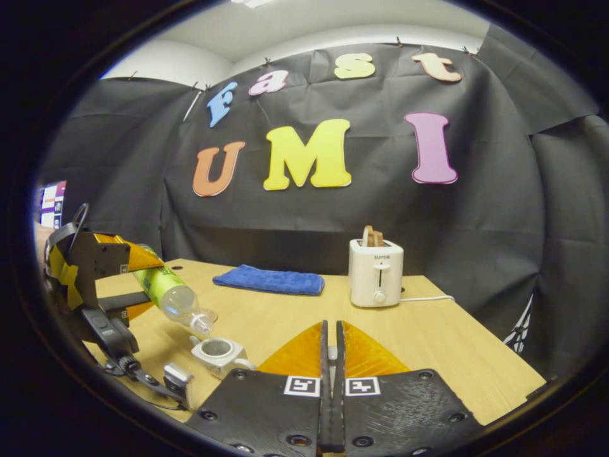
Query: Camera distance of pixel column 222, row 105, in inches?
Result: approximately 36.7 inches
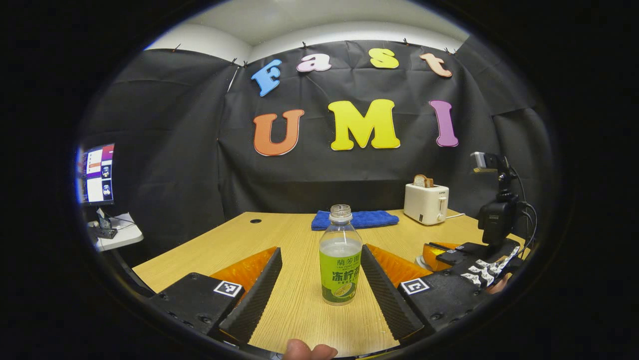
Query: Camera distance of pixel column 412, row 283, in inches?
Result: approximately 2.6 inches
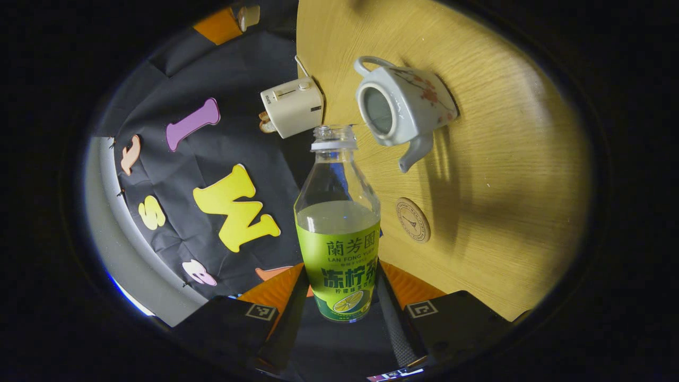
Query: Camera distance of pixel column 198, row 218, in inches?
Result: approximately 22.0 inches
